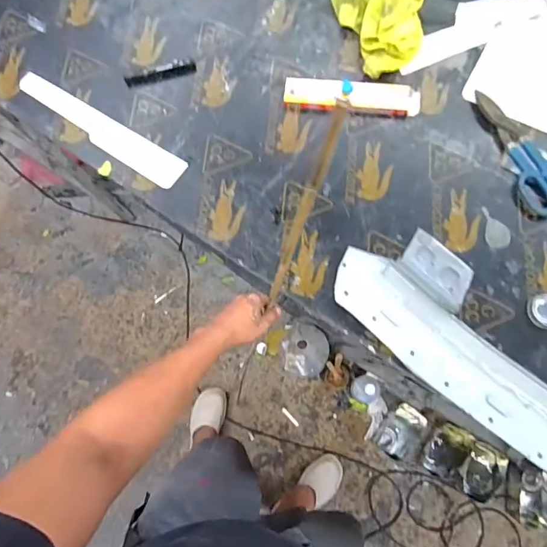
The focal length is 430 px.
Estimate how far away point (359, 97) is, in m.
0.756
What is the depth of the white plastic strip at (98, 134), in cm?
77.3
